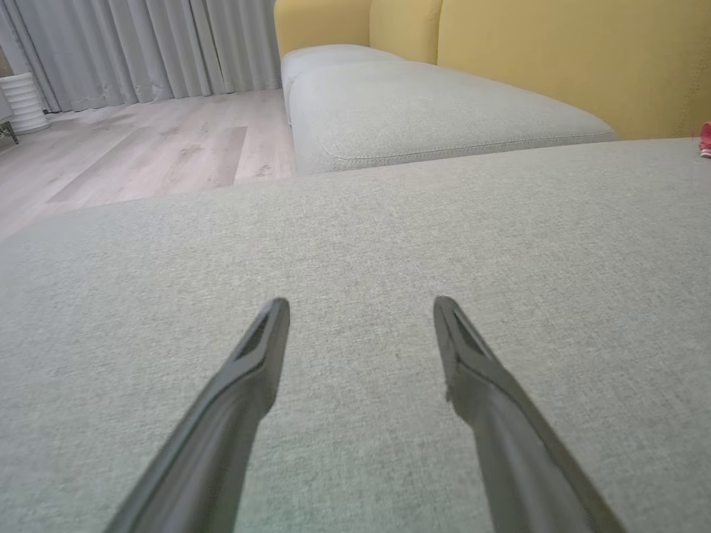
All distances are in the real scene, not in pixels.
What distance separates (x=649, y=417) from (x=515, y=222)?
0.146 meters

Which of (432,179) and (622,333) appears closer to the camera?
(622,333)

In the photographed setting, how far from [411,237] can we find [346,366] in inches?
4.39

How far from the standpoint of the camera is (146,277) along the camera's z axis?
0.764 ft

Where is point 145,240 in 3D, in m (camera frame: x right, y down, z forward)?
(-0.161, -0.020, 0.278)

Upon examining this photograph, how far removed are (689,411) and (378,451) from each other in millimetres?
127

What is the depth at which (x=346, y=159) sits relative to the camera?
22.09 inches

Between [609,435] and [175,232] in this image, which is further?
[175,232]

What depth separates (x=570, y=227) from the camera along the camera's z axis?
0.239m

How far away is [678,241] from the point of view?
0.219 m

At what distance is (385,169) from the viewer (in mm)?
380

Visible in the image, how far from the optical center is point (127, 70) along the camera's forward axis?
3059 millimetres

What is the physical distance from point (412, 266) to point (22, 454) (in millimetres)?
203

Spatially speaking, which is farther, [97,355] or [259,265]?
[259,265]

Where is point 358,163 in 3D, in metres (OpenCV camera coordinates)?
(0.005, -0.155, 0.554)

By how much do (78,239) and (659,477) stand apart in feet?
1.314

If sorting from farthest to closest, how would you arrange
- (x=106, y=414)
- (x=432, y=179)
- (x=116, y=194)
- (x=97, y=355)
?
(x=116, y=194) → (x=432, y=179) → (x=97, y=355) → (x=106, y=414)

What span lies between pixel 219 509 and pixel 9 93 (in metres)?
3.398

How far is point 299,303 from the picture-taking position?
0.654 ft

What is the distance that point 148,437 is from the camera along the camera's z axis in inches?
5.58

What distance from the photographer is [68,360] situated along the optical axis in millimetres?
179

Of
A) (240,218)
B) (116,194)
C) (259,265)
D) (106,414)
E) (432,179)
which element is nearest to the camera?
(106,414)

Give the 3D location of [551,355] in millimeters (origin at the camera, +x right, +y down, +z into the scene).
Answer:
(89, 40, 159)
